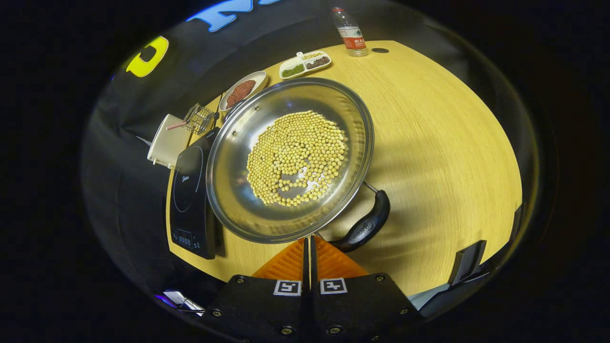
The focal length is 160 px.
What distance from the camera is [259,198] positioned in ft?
0.76

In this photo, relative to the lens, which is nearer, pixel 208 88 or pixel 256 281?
pixel 256 281

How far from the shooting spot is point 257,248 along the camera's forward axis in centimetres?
23.0

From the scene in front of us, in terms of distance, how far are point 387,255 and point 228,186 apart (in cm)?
27.0

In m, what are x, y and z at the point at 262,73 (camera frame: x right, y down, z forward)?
(-0.152, -0.402, 0.400)

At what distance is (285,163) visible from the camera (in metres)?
0.23

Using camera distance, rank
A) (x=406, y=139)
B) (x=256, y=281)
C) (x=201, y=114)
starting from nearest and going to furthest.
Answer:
(x=256, y=281) < (x=406, y=139) < (x=201, y=114)

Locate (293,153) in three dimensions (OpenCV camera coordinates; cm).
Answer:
(-2.0, -3.9, 23.2)

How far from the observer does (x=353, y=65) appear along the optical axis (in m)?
0.29

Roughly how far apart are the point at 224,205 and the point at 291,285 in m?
0.19

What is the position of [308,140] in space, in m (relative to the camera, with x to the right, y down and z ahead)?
(0.003, -0.060, 0.228)

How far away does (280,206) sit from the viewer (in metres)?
0.21

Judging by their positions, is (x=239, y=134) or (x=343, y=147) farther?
(x=239, y=134)

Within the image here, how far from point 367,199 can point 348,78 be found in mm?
304

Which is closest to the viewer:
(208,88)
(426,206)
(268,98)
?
(426,206)

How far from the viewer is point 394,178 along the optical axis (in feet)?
0.60

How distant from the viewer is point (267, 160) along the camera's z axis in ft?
0.81

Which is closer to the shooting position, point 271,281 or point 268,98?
point 271,281

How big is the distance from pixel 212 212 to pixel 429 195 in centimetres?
37.5

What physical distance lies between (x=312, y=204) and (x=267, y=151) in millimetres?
128

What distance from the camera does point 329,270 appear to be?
8.3cm

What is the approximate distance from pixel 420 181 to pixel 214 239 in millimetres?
379

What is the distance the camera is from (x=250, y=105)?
0.25 m
